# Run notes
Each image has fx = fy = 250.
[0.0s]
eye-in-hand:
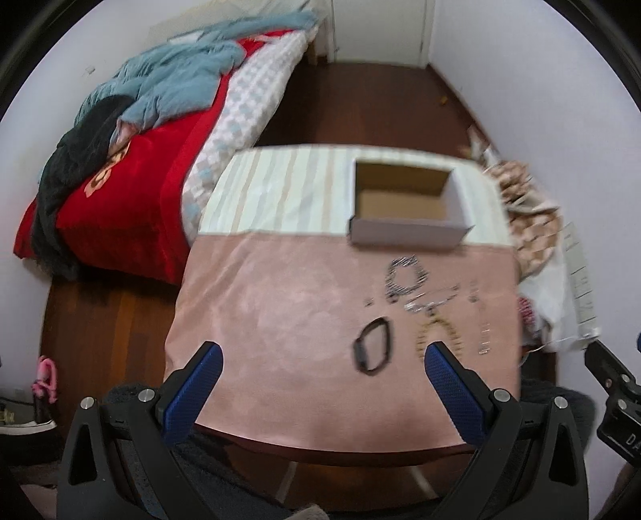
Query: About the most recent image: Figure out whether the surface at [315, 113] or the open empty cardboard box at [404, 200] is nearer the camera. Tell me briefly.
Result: The open empty cardboard box at [404, 200], it seems.
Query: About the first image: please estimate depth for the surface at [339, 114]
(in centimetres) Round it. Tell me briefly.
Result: I'd say 121 centimeters.
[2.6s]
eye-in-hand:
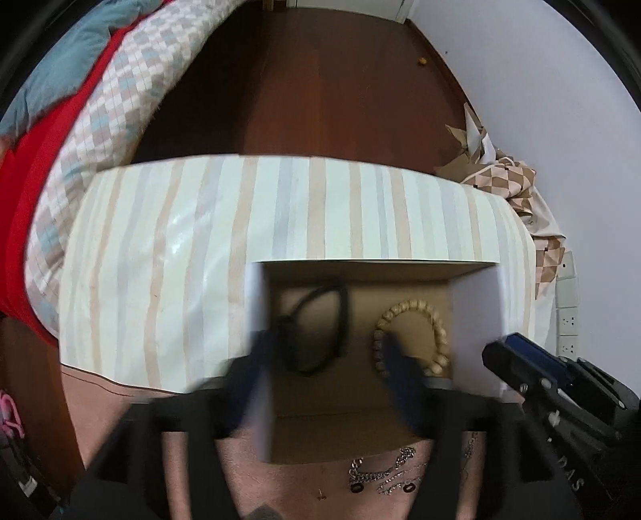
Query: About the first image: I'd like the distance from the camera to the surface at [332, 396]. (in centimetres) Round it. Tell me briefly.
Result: Depth: 29 centimeters.
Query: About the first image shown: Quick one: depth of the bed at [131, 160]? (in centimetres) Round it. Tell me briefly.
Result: Somewhere near 45 centimeters.
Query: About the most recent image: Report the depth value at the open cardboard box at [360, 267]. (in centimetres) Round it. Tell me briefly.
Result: Estimated at 15 centimeters.
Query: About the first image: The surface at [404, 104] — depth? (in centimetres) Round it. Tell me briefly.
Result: It's roughly 125 centimeters from the lens.
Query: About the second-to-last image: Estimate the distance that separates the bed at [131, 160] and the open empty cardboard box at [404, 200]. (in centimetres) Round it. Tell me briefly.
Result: Roughly 67 centimeters.
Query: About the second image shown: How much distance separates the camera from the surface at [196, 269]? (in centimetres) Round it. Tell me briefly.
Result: Estimated at 19 centimeters.
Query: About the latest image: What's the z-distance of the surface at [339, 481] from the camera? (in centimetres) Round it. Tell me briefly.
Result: Maybe 17 centimeters.
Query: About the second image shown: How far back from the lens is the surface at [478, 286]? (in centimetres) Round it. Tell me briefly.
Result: It's roughly 16 centimeters from the lens.
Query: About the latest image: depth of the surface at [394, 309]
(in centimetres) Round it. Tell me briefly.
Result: The camera is 20 centimeters from the surface at [394, 309].
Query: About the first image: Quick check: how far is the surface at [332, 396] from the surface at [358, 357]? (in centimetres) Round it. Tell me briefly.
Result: Somewhere around 6 centimeters.
